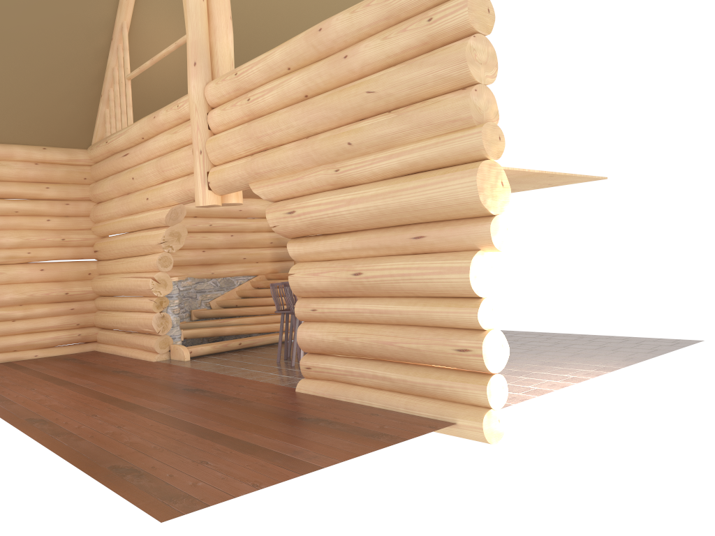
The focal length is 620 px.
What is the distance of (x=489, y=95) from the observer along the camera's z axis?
5909 mm

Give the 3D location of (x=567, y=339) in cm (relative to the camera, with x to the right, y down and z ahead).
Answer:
(373, 127, 1102)

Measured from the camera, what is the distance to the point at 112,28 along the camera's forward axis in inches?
482

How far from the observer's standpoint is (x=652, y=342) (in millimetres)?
10132

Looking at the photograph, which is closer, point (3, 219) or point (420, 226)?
point (420, 226)

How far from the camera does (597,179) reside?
42.4ft

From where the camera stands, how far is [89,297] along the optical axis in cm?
1345

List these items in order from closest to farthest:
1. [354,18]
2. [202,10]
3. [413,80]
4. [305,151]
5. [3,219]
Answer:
[413,80], [354,18], [305,151], [202,10], [3,219]

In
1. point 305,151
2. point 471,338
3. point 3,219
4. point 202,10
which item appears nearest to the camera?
point 471,338

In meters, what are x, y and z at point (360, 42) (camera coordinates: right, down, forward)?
(0.04, -2.54, 6.95)

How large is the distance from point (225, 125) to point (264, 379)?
3.79m

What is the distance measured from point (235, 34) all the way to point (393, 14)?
27.3 feet

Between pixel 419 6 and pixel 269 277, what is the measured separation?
29.2ft

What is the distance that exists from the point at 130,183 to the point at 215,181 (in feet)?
10.9

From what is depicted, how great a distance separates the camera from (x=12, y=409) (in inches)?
305

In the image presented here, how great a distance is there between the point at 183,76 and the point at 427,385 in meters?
10.3

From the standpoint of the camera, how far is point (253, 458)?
203 inches

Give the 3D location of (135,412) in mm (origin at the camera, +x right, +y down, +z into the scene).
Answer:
(-2577, 1671, 7175)

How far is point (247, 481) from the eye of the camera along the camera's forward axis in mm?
4611

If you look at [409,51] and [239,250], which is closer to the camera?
[409,51]

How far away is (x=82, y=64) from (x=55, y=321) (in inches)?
209

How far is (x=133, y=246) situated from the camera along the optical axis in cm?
1190

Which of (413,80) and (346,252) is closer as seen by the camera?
(413,80)
